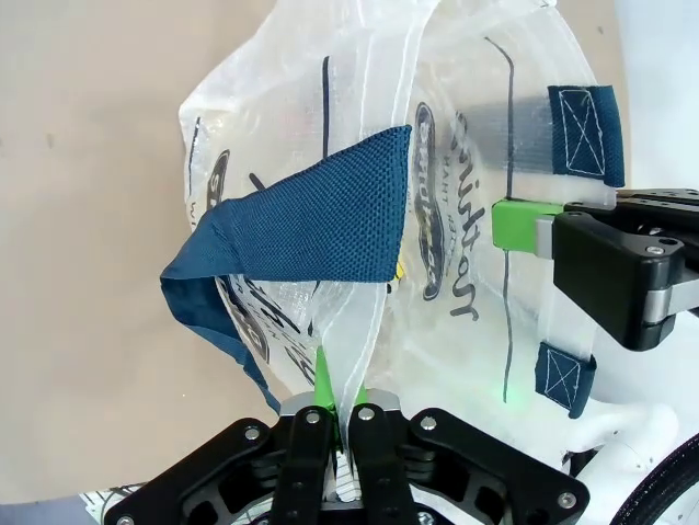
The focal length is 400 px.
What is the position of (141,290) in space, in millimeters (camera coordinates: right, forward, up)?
(-202, 351, -27)

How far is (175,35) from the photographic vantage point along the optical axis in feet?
0.956

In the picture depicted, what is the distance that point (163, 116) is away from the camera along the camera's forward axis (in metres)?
0.312

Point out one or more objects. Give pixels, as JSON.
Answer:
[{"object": "drooping blue handle", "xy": [307, 231]}]

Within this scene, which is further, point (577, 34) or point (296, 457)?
point (577, 34)

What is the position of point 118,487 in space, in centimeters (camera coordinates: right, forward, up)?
(-30.0, 39.6, -29.1)

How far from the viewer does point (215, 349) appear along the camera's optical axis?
0.396 m

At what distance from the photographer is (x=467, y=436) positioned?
97 mm

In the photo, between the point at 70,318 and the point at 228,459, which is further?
the point at 70,318

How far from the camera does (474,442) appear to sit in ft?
0.312

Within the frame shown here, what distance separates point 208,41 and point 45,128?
0.171 m

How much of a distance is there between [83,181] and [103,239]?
0.191 feet

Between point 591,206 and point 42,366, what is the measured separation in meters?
0.487

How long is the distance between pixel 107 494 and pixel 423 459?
51.6 cm

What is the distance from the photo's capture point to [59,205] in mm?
297

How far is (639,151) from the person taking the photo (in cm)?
61.0

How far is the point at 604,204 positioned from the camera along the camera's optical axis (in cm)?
13.5

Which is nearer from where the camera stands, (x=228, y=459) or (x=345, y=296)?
(x=228, y=459)
